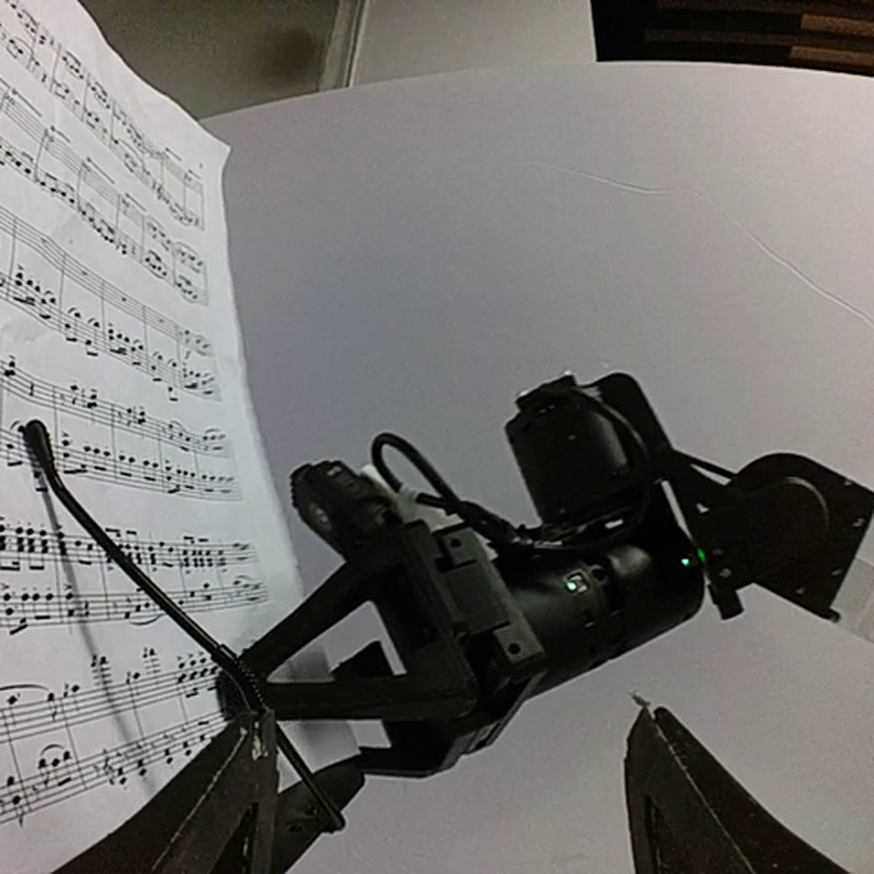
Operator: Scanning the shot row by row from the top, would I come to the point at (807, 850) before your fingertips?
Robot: No.
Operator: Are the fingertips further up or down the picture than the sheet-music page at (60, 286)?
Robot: Down.
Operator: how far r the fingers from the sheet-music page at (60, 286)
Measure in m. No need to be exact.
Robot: 0.16 m.
